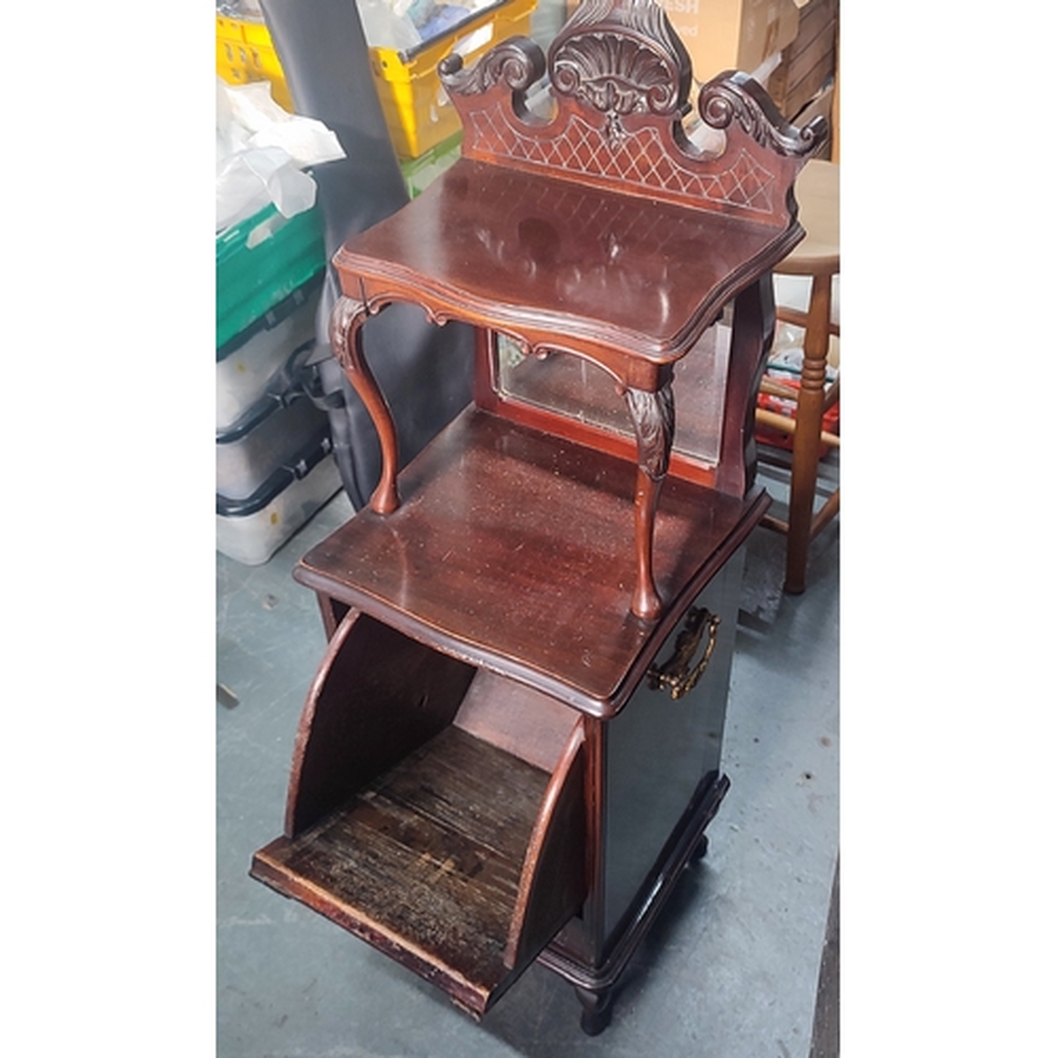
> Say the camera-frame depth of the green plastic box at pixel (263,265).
Estimated at 8.6 ft.
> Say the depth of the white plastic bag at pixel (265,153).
Estimated at 8.1 ft.
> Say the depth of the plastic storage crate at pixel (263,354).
Estimated at 9.1 ft.
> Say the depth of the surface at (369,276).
Estimated at 6.1 ft.
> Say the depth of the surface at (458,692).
Estimated at 7.5 ft.
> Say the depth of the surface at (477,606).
Estimated at 6.3 ft.
